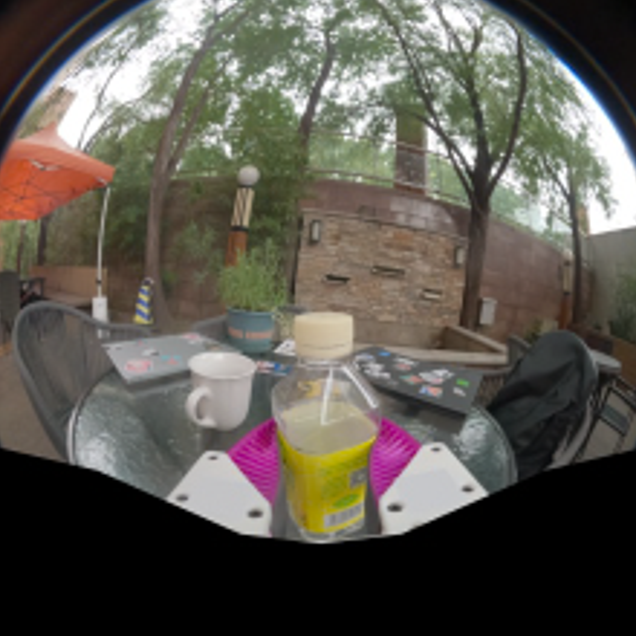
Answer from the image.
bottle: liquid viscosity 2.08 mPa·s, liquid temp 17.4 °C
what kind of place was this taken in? It's an outdoor patio with trees and a stone wall behind the table.
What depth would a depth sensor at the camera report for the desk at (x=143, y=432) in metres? About 0.26 m
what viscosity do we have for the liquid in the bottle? The liquid's viscosity is 2.08 mPa·s.
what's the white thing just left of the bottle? It's a white mug with a handle.
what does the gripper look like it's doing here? It seems to be grasping or about to grasp the plastic bottle with the yellow label.
